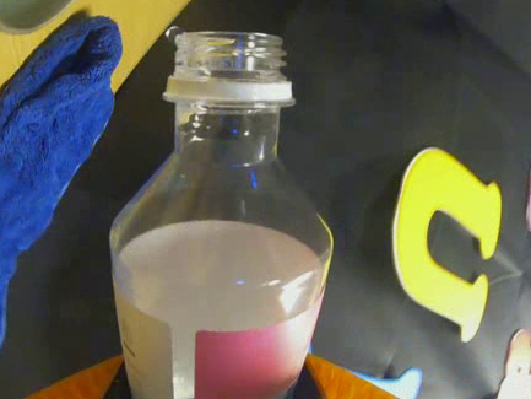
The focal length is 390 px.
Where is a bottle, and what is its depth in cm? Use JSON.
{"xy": [221, 237], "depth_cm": 8.1}
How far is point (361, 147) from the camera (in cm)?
59.9
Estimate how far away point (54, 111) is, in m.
0.25
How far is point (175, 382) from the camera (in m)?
0.09
